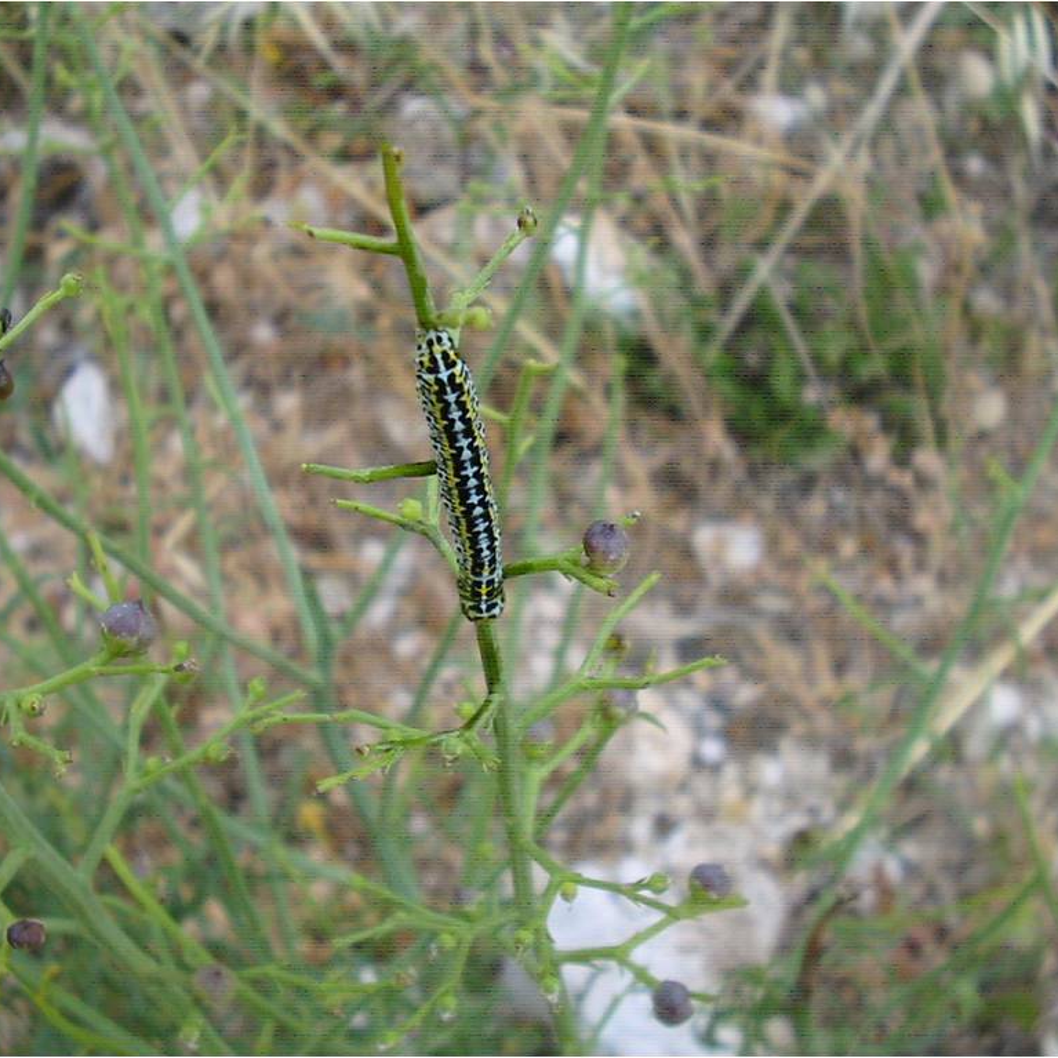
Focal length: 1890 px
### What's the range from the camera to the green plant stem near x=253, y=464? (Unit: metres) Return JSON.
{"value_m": 0.312}

